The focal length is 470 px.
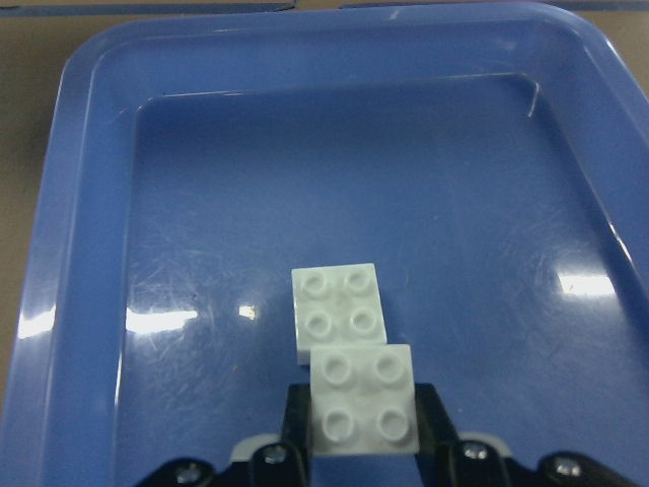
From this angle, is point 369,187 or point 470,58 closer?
point 369,187

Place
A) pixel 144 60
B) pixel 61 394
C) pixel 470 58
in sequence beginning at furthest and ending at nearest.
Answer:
pixel 470 58 > pixel 144 60 > pixel 61 394

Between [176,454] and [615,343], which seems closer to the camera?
[176,454]

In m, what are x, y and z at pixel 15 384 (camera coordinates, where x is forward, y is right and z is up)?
(0.143, -0.097, -0.044)

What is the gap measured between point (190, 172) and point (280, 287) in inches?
2.94

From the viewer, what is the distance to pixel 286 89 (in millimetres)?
252

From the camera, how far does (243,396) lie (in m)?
0.174

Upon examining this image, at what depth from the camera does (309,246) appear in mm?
206

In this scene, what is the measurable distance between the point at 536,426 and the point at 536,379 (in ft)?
0.057

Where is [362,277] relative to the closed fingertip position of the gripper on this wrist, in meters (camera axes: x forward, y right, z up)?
(0.018, 0.001, 0.046)

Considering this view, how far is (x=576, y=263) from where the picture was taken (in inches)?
8.13

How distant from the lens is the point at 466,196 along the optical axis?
223 millimetres

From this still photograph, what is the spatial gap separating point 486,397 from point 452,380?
1.3cm

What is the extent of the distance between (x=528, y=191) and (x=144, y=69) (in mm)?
198

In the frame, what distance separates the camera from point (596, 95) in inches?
9.01

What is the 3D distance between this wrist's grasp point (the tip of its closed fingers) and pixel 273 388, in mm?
36

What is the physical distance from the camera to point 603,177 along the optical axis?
223 millimetres

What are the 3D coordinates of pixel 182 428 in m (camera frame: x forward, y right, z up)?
(0.167, -0.053, -0.067)

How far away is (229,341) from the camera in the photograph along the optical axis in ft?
0.603

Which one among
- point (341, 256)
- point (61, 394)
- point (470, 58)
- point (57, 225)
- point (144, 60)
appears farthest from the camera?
point (470, 58)

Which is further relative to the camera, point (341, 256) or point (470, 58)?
point (470, 58)

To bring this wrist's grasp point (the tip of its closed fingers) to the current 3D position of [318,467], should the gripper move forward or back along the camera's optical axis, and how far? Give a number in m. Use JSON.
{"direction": "back", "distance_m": 0.052}

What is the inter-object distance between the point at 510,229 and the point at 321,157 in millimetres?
95

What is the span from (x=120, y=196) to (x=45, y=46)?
127 mm

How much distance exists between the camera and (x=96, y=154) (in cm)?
20.0

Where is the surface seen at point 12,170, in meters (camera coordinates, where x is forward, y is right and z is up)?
(0.222, -0.152, 0.033)

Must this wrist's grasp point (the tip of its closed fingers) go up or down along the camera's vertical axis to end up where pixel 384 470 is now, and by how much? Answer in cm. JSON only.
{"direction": "down", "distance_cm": 2.0}
